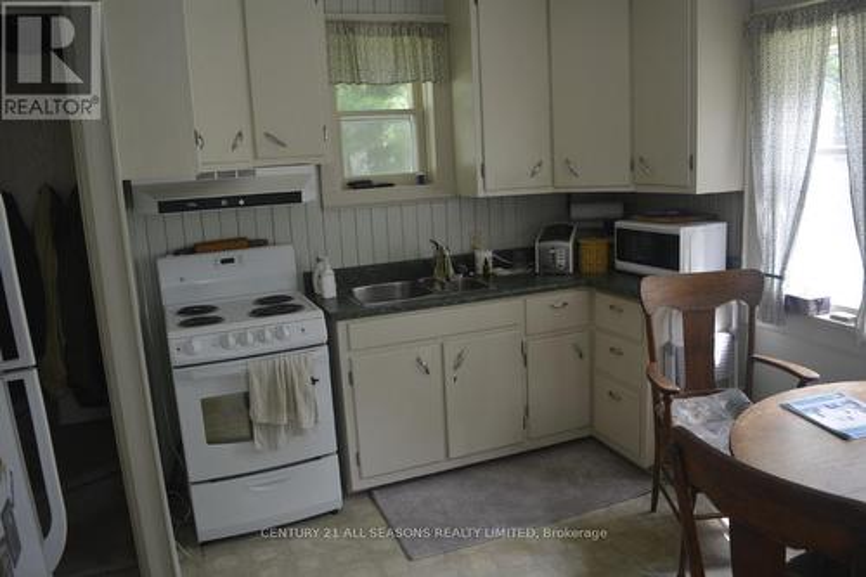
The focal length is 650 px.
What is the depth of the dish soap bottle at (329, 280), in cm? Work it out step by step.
Edge pixels: (324, 258), (330, 298)
Real size ≈ 20.0 cm
Apparent size = sqrt((330 - 324)^2 + (298 - 258)^2) = 40 px
Depth = focal length * real size / apparent size = 650 * 20.0 / 40 = 325.0 cm
